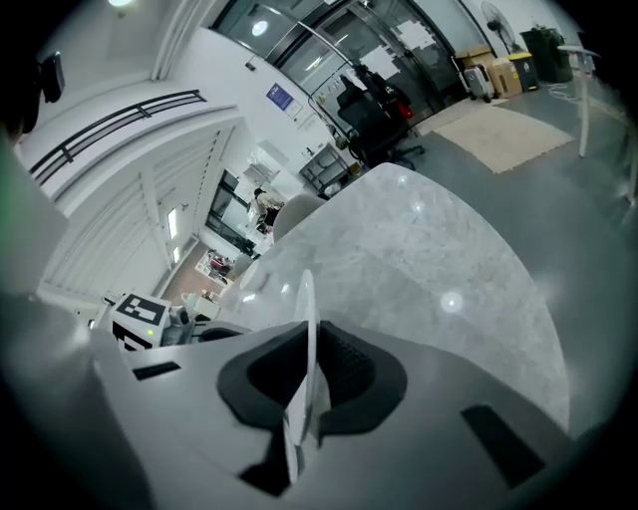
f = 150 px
Question: What distance is the point at (223, 181) from the camera at?
Options: 4.5 ft | 12.8 ft | 7.6 ft | 2.7 ft
Answer: 12.8 ft

Question: Tell me the distance between the camera and the point at (310, 175).
Options: 15.9 ft | 44.6 ft | 9.5 ft | 26.6 ft
Answer: 9.5 ft

Question: What is the distance between the camera and the point at (351, 246)?
Options: 0.3 ft | 0.5 ft | 0.8 ft | 1.2 ft
Answer: 0.8 ft

Question: What is the true 3D distance from the point at (351, 246) to the point at (203, 302)?
Options: 1.2 ft | 1.8 ft | 2.8 ft | 4.3 ft
Answer: 2.8 ft

Question: how far the point at (324, 161) from the point at (221, 175)
Options: 9.7 ft | 16.8 ft | 5.6 ft
Answer: 9.7 ft

Question: Is the point at (324, 161) farther from the camera than the point at (385, 252)?
Options: No | Yes
Answer: Yes

Question: Which of these is closer to the viewer: the point at (221, 175) or the point at (203, 302)?
Options: the point at (203, 302) | the point at (221, 175)
Answer: the point at (203, 302)

Question: How far is the point at (385, 252) located from the point at (223, 181)?
Options: 17.0 ft | 58.6 ft | 31.6 ft
Answer: 17.0 ft

